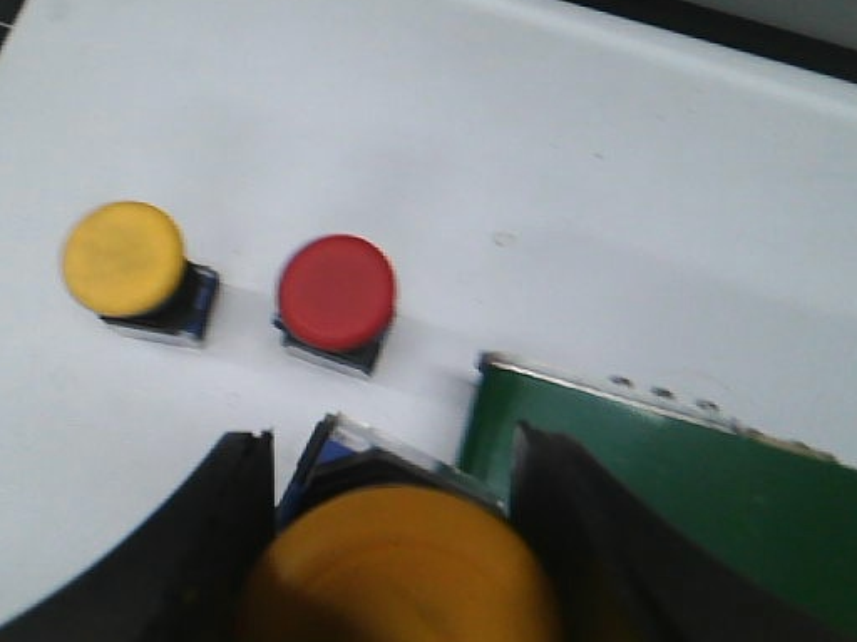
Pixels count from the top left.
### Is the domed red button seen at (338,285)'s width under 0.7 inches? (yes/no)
No.

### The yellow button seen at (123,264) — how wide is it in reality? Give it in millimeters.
38 millimeters.

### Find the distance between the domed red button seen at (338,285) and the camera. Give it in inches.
10.3 inches.

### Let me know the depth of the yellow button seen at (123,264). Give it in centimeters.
26.0 centimeters.

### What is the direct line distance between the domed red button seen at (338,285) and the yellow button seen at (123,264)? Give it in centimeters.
6.8 centimeters.

